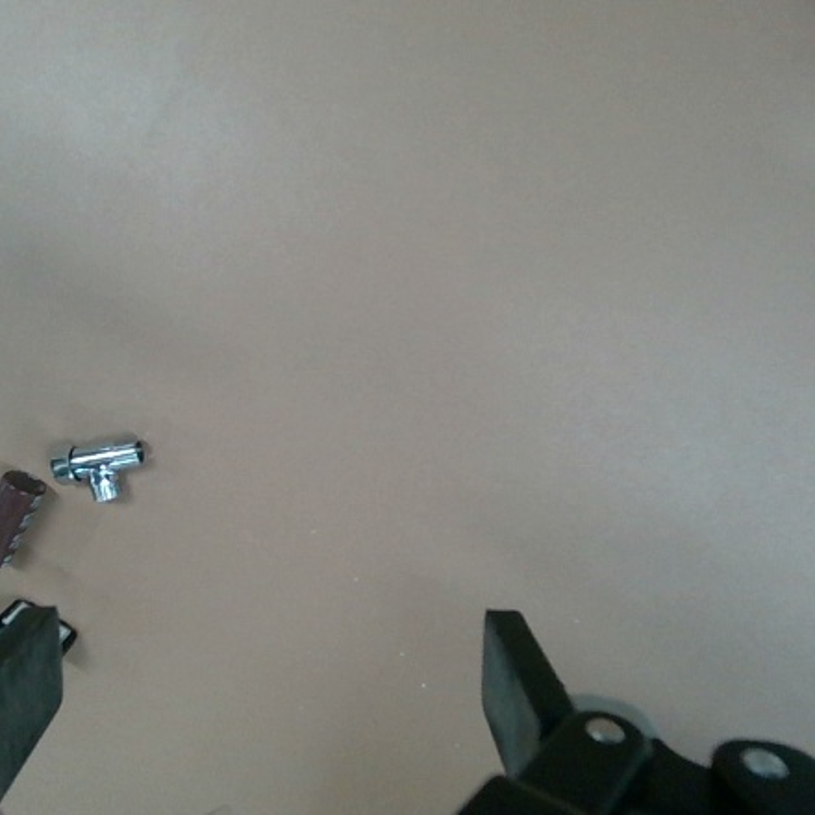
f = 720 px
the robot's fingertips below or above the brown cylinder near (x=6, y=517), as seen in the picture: below
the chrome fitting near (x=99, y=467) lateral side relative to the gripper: left
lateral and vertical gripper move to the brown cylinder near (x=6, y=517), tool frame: left 19.6 cm; down 5.7 cm
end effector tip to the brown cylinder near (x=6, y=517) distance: 36.7 cm
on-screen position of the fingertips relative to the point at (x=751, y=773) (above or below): above
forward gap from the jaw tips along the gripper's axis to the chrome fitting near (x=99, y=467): 30.5 cm
